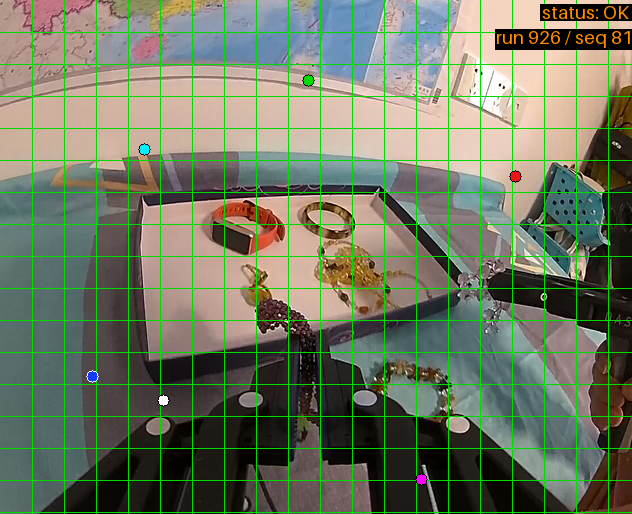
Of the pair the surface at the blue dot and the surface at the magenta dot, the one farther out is the surface at the blue dot.
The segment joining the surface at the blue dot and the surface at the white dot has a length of 5.6 centimeters.
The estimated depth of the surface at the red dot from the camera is 64.8 centimeters.
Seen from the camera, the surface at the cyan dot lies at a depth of 30.0 centimeters.
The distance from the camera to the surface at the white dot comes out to 15.8 centimeters.
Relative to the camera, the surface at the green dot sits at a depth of 32.9 centimeters.
